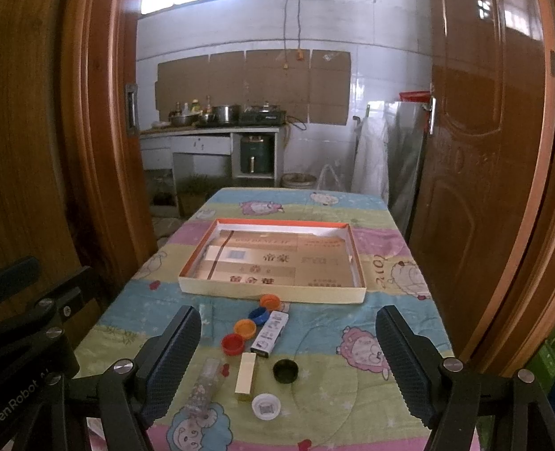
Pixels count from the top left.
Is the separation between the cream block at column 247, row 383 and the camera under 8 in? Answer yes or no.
no
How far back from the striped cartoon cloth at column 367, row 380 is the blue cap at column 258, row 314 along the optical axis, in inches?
4.1 in
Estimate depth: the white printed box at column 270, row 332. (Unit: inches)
13.6 in
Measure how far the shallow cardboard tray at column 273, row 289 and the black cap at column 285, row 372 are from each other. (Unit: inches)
5.4 in
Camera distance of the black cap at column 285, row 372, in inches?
11.6 in
